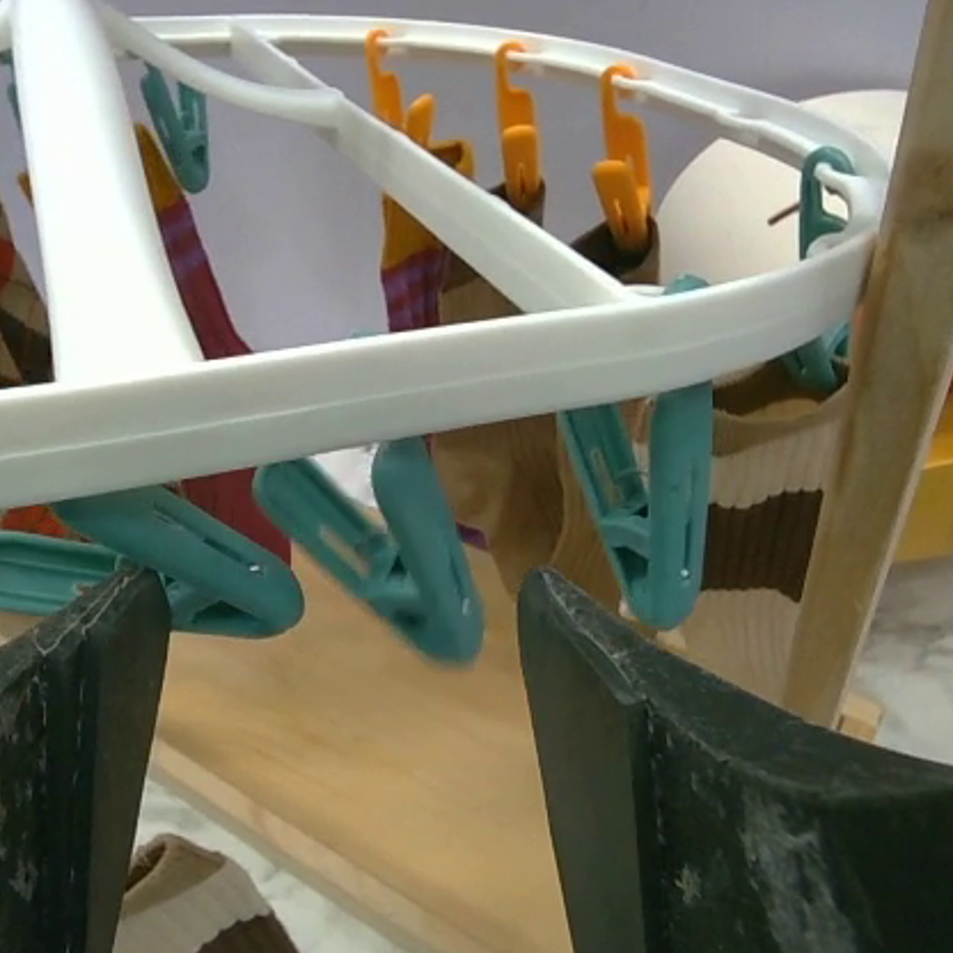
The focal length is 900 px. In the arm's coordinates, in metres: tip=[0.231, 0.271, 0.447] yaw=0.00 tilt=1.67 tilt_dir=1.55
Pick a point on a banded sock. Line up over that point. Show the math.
Banded sock: at (205, 951)
Going straight down, the gripper lands at: (336, 593)
Gap right in the picture ≈ -0.077 m
Gap up in the picture ≈ -0.004 m
Picture right, in the arm's axes = (cos(yaw), sin(yaw)) = (cos(0.00), sin(0.00)) = (1.000, 0.000)
Picture up, in the arm's axes = (-sin(yaw), cos(yaw)) = (0.000, 1.000)
Move = gap right × picture right + gap up × picture up = -0.077 × (1.000, 0.000) + (-0.004) × (0.000, 1.000) = (-0.077, -0.004) m
New position = tip + move = (0.231, 0.271) + (-0.077, -0.004) = (0.154, 0.267) m
Distance to move = √((-0.077)² + (-0.004)²) = 0.077 m
Already lined up (within 0.02 m)? 0.077 ≥ 0.02, so no
